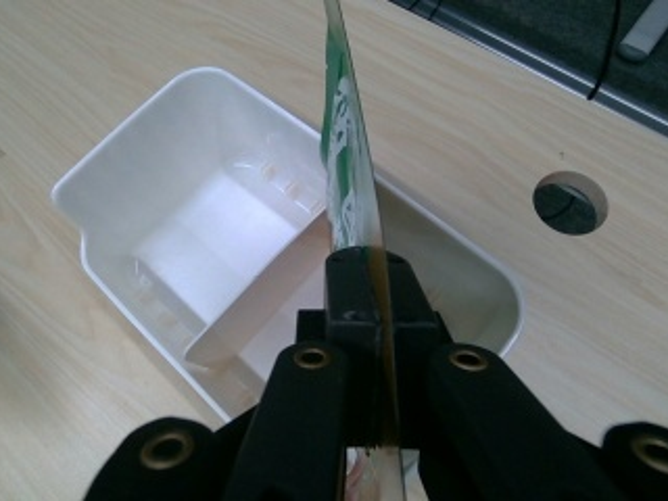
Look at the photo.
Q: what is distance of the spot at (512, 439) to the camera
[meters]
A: 0.055m
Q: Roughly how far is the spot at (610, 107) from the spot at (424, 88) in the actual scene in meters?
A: 1.007m
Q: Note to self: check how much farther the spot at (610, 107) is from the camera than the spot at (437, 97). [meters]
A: 0.776m
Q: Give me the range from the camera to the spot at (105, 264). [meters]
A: 0.287m
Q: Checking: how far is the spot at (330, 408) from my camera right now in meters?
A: 0.061m
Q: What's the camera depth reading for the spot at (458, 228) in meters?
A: 0.320m
